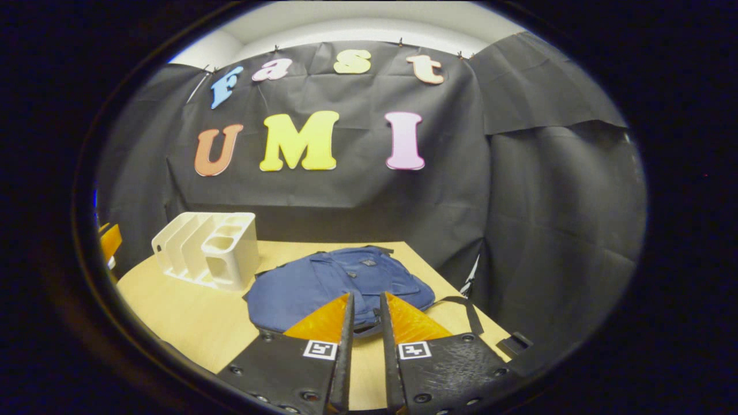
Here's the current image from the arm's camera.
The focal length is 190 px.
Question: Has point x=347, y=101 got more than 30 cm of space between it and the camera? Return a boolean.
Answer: true

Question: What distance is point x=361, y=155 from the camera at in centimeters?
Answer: 70.2 cm

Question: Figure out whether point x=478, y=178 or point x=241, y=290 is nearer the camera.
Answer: point x=241, y=290

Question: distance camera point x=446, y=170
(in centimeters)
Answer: 72.5 cm

